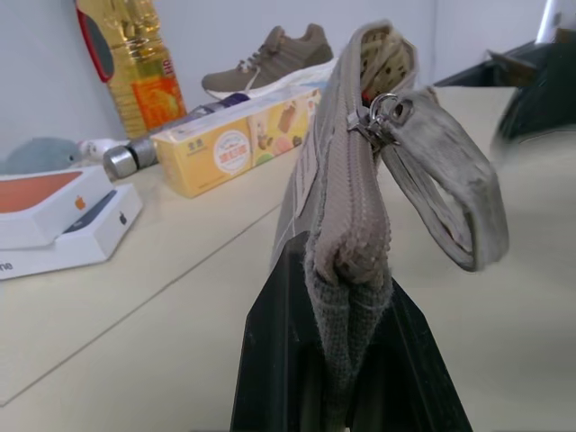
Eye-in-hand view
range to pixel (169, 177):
385 mm
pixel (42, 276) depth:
293 mm
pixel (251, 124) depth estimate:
402 mm
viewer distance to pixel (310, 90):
454 mm
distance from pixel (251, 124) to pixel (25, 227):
236 mm
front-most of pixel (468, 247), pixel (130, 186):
Pixel (468, 247)
